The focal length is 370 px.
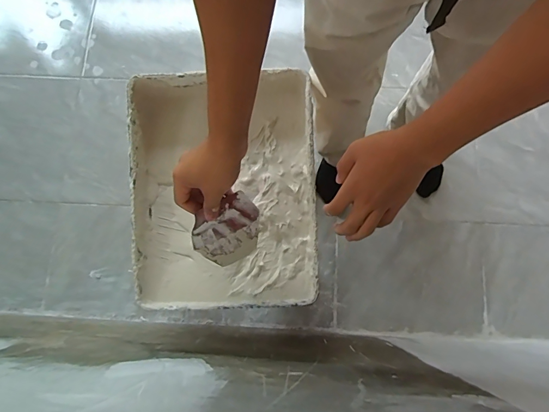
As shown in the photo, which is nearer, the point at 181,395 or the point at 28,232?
the point at 181,395

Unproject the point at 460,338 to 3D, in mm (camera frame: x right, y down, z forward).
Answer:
(477, 340, 949)

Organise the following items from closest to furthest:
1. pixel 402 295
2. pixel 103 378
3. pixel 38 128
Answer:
pixel 103 378 → pixel 402 295 → pixel 38 128

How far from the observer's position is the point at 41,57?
1.12 metres

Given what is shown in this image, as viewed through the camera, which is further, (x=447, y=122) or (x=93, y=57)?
(x=93, y=57)

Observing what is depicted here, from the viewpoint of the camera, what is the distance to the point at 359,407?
37.6cm

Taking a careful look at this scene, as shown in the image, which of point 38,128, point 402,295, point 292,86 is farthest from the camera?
point 38,128

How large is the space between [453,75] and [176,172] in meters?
0.48

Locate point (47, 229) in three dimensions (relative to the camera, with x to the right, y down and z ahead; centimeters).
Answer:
(-62.8, 6.4, 102.4)

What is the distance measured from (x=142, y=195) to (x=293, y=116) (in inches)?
10.61

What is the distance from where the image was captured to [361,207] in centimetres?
43.5

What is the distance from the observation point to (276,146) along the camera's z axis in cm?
58.3

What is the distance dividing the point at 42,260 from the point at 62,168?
0.857ft

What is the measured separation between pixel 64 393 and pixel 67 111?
97.2 cm

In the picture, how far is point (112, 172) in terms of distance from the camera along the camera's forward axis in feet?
3.46

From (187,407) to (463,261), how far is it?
882 mm

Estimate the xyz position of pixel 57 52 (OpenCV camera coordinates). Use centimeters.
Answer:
(-65.9, -46.6, 112.4)

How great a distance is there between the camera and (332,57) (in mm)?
644

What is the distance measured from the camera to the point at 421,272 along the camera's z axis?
99.0cm

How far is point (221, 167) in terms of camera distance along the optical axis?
0.42 meters

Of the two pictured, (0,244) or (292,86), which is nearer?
(292,86)

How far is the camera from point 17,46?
1130 mm

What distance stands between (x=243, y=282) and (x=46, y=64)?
3.315 ft
